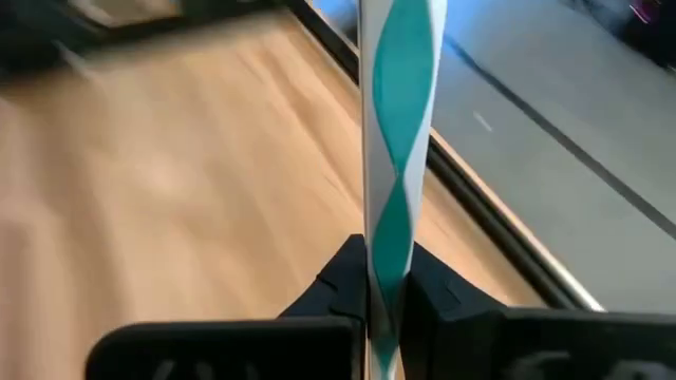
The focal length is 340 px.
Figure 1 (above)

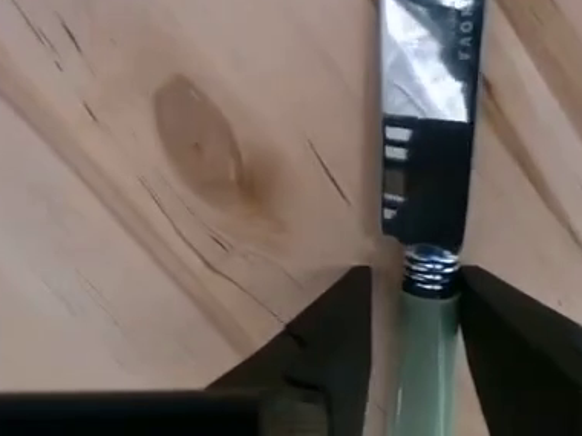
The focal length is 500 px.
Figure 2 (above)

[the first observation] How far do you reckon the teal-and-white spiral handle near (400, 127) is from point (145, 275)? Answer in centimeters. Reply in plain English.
I get 31.2 cm.
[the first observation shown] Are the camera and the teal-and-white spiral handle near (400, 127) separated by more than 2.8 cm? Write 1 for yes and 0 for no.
1
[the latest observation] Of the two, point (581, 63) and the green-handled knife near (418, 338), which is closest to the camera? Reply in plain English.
Closer: point (581, 63)
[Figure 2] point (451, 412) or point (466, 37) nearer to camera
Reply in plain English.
Point (466, 37) is closer.
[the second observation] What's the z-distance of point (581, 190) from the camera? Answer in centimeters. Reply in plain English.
It's about 7.7 cm away.
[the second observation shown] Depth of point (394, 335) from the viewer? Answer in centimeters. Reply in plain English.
Close to 9.7 cm.
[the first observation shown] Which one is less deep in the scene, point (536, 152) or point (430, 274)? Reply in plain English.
I'd say point (430, 274).
